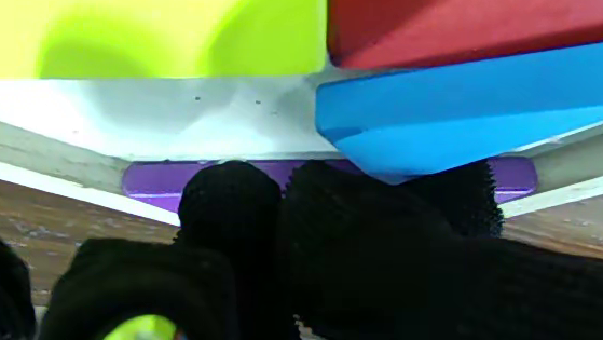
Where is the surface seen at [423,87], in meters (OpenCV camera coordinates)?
(0.018, -0.012, 0.096)

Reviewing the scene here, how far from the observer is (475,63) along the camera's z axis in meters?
0.092

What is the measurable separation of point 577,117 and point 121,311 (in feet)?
0.227

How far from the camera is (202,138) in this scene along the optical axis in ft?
0.427

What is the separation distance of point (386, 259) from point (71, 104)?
7.0 centimetres

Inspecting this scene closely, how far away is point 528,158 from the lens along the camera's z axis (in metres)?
0.149

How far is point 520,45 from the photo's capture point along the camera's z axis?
0.089m

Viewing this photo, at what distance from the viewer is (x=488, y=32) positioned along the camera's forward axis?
0.282ft

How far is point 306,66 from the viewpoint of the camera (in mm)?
90

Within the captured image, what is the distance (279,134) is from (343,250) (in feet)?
0.150

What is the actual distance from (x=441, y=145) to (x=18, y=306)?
7.4 cm

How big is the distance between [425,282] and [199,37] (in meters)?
0.045

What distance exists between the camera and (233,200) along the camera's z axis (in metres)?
0.108

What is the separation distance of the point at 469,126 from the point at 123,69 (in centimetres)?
5.4

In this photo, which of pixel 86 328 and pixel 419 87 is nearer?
pixel 86 328

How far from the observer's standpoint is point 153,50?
0.086 metres

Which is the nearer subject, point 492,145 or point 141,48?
point 141,48

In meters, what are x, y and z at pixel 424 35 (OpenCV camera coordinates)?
(0.016, -0.018, 0.085)

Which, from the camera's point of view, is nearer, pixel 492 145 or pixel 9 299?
pixel 9 299

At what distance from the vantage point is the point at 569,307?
2.64 inches

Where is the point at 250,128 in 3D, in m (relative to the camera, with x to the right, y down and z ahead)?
(-0.011, -0.009, 0.126)
